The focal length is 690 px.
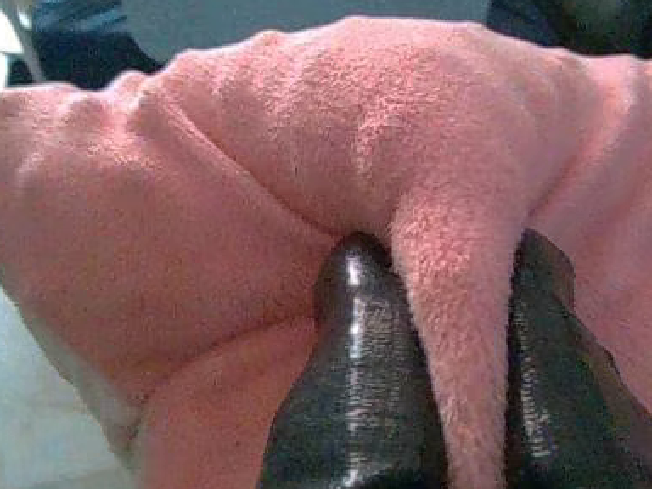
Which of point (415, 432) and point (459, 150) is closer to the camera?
point (415, 432)

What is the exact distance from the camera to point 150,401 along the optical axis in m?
0.116

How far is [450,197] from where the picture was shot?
76mm

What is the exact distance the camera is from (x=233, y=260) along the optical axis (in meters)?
0.111

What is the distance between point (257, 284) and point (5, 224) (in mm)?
45

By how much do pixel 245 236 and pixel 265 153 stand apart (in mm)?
13

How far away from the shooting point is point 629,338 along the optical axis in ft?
0.329

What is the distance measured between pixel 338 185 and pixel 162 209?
3.4 centimetres

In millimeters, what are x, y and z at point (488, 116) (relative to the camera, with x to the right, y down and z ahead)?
(21, -16, 87)

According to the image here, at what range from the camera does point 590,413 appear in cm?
5.9

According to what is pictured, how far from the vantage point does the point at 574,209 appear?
107 mm

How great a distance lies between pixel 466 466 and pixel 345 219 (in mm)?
43

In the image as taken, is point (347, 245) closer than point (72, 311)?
Yes

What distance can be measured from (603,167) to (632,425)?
0.061 metres

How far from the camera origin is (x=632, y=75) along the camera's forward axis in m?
0.133

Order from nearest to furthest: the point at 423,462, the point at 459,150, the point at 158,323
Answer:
1. the point at 423,462
2. the point at 459,150
3. the point at 158,323

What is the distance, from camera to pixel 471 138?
0.269ft

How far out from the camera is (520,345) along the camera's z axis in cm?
6.5

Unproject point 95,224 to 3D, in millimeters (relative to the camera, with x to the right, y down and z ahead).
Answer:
(-37, -3, 115)

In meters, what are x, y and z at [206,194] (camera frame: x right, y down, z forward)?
(-0.019, -0.008, 0.112)

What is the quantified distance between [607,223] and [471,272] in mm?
52

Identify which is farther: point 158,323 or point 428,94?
point 158,323

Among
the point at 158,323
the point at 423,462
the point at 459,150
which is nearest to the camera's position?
the point at 423,462
